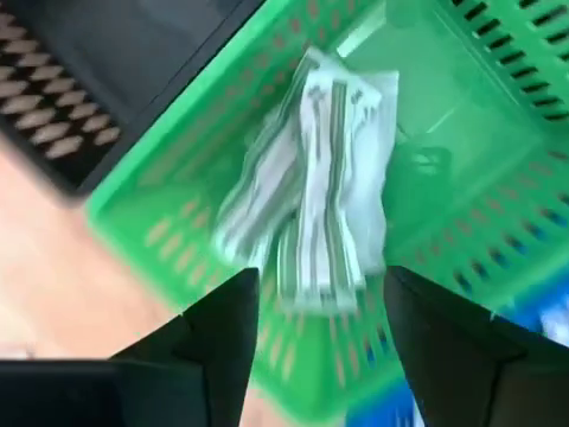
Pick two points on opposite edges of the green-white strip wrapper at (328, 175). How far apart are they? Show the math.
Actual size ≈ 9.4 cm
Edge pixels: (317, 310), (337, 69)
Apparent size = √((337 - 317)² + (310 - 69)²) = 242 px
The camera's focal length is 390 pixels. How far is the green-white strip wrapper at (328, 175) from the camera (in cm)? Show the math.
Depth = focal length × actual size / apparent size = 390 × 9.4 / 242 = 15.1 cm
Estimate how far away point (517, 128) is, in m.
0.151
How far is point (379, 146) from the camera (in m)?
0.148
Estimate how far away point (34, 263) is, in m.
0.193
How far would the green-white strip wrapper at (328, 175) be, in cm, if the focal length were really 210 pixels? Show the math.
Depth = focal length × actual size / apparent size = 210 × 9.4 / 242 = 8.2 cm
